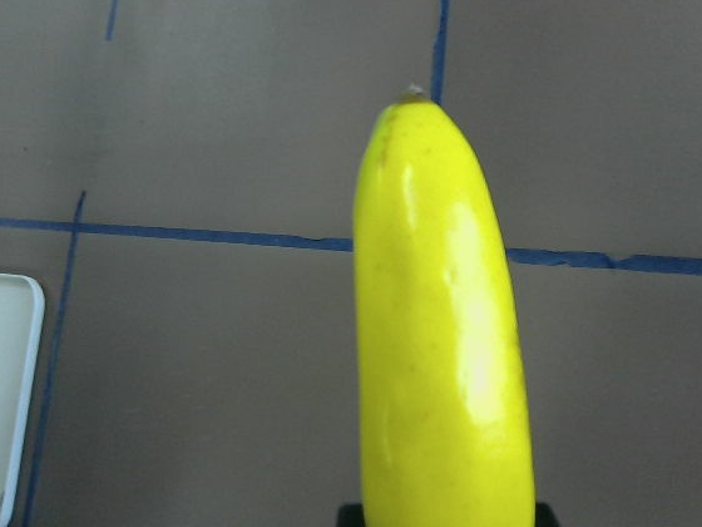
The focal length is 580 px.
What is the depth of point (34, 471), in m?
0.575
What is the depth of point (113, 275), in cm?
56.7
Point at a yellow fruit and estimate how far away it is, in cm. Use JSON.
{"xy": [444, 417], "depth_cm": 11.4}
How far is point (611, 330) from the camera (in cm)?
35.2
